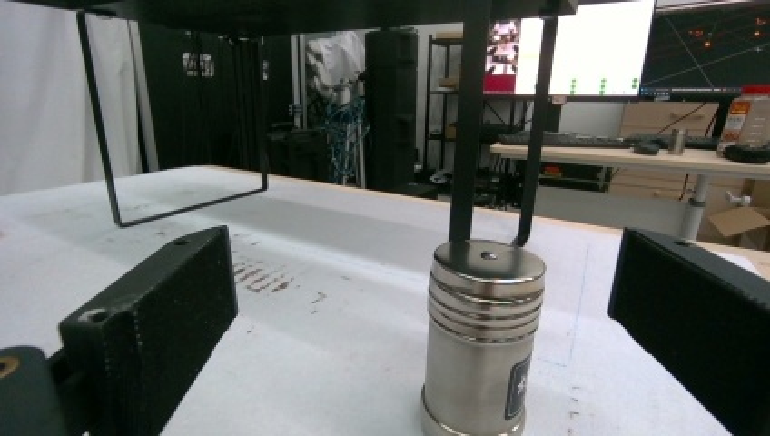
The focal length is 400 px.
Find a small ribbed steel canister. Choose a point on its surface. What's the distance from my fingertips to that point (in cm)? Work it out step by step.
Where the fingertips would meet: at (415, 240), depth ≈ 11.2 cm
Small ribbed steel canister: at (487, 275), depth ≈ 12.9 cm
Forward = object depth − fingertip depth = 12.9 − 11.2 = 1.7 cm
Right of the fingertips ≈ 2.5 cm
Down from the fingertips ≈ 1.2 cm
Total distance = √(forward² + right² + down²) = √(1.7² + 2.5² + 1.2²) = 3.3 cm
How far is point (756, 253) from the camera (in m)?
0.38
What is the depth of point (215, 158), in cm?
211.8
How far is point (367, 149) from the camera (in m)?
2.68
